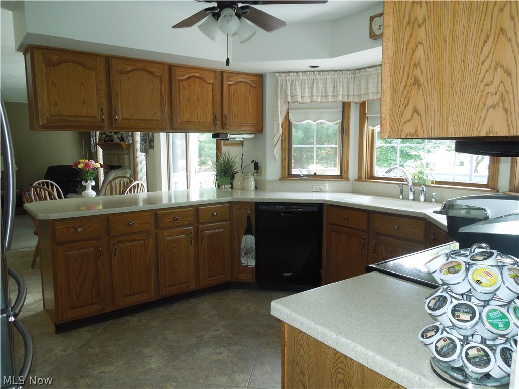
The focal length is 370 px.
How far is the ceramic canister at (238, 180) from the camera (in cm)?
411.5
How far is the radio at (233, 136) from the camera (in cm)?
399.7
